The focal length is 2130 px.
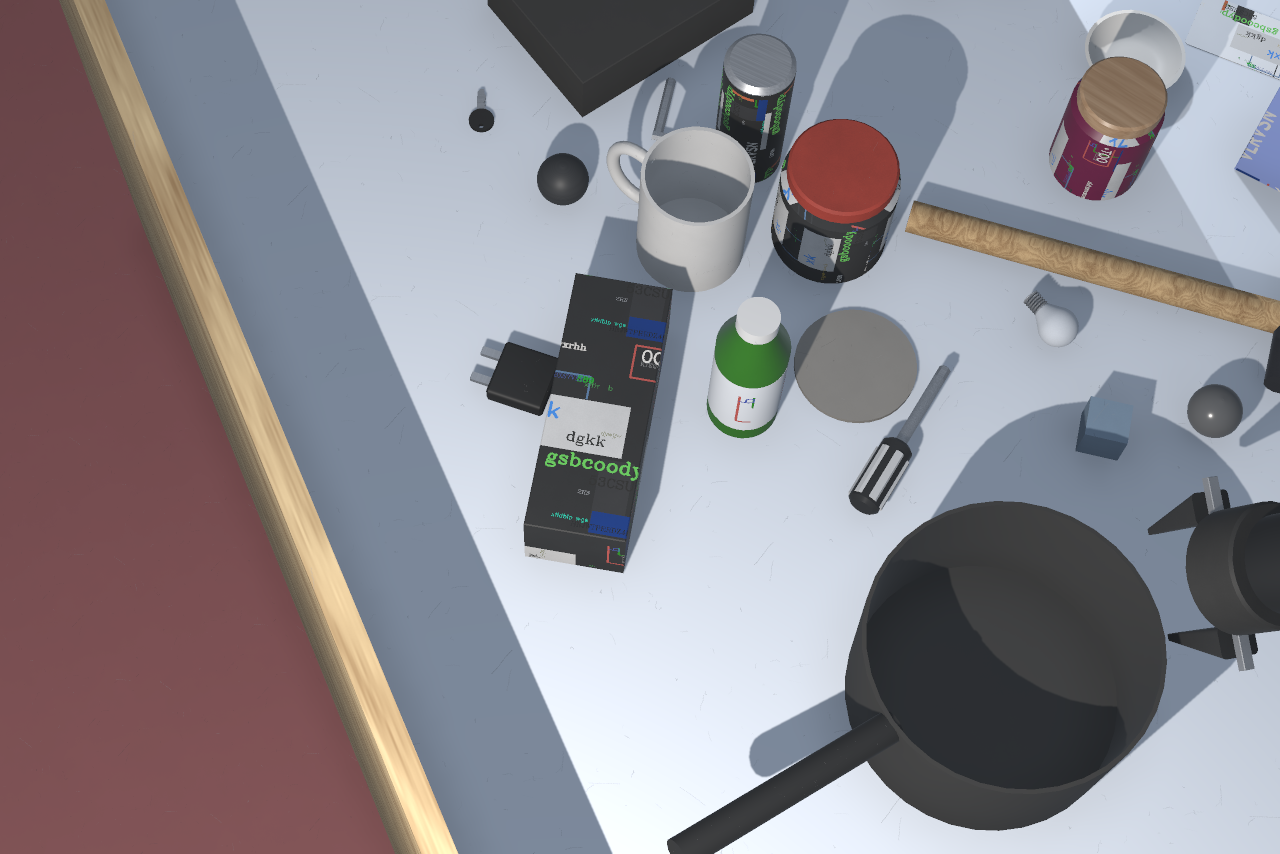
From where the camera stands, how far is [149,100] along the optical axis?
1.67m

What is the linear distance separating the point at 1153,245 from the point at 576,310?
45.9 cm

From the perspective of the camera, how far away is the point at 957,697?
149.1 cm

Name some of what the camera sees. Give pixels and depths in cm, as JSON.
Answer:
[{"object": "cube", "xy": [1104, 428], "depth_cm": 154.7}, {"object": "ball", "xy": [562, 179], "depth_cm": 160.9}]

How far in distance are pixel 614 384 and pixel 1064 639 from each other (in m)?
0.37

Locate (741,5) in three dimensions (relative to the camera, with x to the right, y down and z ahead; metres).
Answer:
(0.081, -0.335, 1.696)

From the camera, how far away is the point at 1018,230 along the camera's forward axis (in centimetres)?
162.0

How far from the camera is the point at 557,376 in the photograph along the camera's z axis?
4.965ft

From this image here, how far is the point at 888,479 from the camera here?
5.032 feet

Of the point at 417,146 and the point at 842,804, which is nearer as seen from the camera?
the point at 842,804

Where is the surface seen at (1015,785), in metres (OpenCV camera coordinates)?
(0.258, 0.247, 1.467)

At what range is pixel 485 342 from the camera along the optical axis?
1.59 meters

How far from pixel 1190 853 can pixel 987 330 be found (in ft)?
1.35

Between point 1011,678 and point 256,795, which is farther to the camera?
point 256,795

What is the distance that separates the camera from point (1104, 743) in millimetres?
1481

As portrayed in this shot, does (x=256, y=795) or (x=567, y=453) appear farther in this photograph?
(x=256, y=795)

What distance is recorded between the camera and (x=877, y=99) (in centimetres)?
169.1

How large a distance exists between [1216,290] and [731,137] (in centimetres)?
38.6
